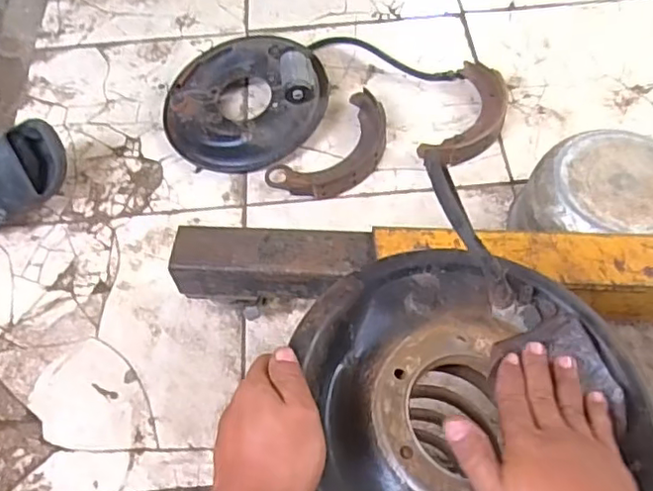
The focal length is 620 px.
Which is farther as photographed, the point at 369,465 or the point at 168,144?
the point at 168,144

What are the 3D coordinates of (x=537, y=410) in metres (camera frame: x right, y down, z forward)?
(0.144, 0.113, 0.421)

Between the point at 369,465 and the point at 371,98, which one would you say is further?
the point at 371,98

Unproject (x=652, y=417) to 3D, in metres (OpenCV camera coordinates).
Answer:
(0.231, 0.122, 0.437)

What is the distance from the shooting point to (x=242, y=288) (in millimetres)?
704

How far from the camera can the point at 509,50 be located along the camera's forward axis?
41.50 inches

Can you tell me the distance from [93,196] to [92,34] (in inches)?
14.78

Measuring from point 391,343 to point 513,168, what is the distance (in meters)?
0.553

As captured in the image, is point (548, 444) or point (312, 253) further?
point (312, 253)

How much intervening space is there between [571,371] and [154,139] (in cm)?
76.6

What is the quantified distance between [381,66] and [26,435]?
77.5 cm

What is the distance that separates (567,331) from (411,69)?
68.6 centimetres

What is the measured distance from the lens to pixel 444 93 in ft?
3.341

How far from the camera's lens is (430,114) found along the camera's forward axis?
100.4cm

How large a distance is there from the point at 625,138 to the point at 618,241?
186mm

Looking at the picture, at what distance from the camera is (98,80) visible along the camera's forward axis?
108.6 centimetres

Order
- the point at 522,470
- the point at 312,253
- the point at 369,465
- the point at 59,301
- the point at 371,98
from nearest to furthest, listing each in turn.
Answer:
1. the point at 522,470
2. the point at 369,465
3. the point at 312,253
4. the point at 59,301
5. the point at 371,98

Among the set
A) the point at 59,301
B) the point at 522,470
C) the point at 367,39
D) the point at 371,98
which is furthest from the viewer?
the point at 367,39

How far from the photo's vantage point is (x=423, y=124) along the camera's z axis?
0.994 m

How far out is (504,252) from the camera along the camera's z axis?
2.190 ft

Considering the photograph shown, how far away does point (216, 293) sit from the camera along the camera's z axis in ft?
2.334

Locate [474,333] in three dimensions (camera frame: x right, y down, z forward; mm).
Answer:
(114, 68, 475)

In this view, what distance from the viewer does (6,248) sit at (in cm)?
91.0
